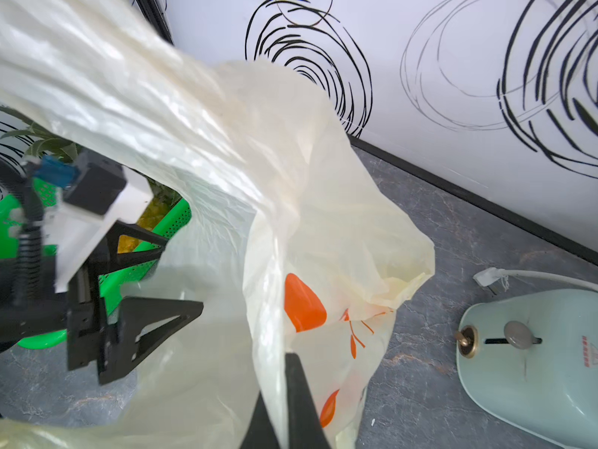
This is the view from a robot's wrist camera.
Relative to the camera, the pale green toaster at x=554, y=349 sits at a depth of 248 millimeters.
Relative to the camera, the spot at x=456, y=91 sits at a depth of 402 millimeters.
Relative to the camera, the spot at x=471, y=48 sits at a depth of 353 millimeters.
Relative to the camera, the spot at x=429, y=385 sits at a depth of 376 millimeters.
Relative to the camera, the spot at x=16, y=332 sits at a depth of 163 millimeters.
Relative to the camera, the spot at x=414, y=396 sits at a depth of 371 millimeters.
